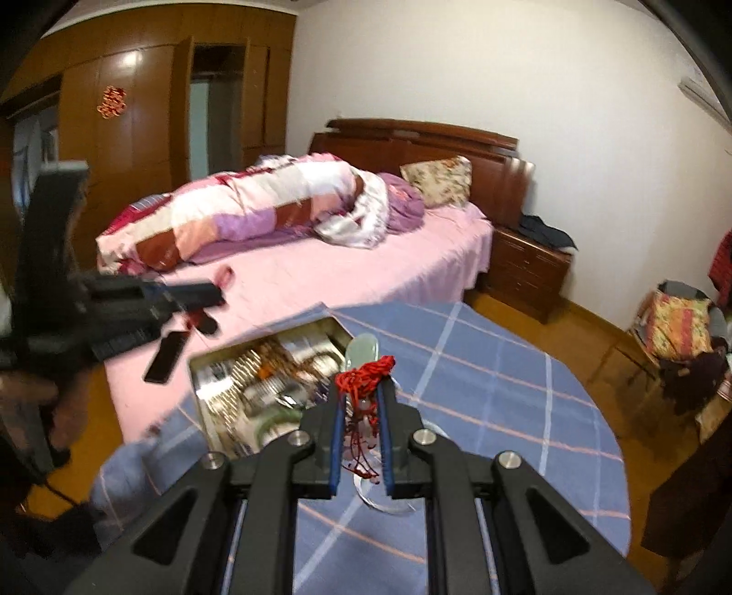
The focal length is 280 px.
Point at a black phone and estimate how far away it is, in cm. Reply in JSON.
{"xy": [167, 356], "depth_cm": 11.5}
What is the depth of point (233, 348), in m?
0.30
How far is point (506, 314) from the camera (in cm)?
155.1
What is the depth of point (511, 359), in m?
0.38
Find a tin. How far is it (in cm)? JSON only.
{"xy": [253, 364], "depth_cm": 30.5}
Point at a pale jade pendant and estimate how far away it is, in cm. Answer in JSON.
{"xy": [362, 350], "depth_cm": 13.4}
